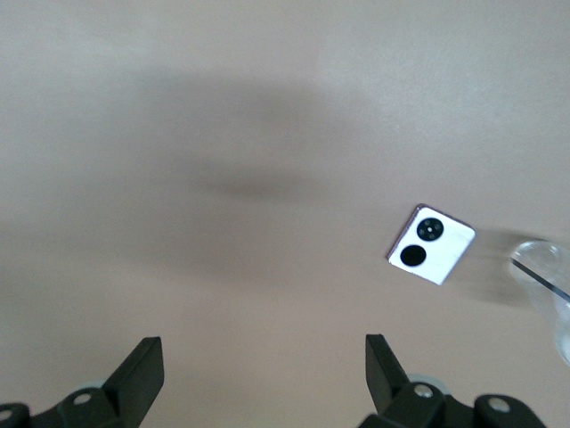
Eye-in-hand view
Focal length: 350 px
Question: Left or right: where is the phone seen at (434, 240) relative to the jaws? Answer in a sentence.
Answer: To bring the tool in line with the phone seen at (434, 240), nudge it right.

Question: How far must you still advance to be level with the phone seen at (434, 240)? Answer in a sentence.
Answer: In the gripper's forward direction, the gap from the tips to the phone seen at (434, 240) measures 26.9 centimeters.

